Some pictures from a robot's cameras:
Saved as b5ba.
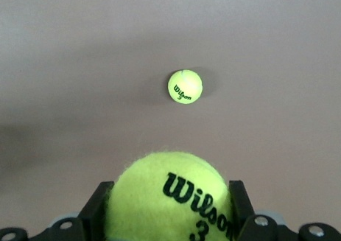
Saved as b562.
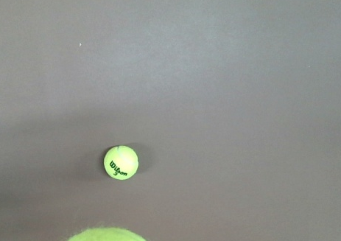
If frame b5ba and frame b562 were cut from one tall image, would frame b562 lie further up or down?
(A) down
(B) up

B

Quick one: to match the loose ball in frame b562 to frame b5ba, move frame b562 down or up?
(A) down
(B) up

B

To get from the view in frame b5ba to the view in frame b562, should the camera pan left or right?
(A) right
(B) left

A

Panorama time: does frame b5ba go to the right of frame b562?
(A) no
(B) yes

A

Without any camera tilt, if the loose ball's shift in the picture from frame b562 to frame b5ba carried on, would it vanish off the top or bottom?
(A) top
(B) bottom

A

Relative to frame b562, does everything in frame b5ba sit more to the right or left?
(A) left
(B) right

B

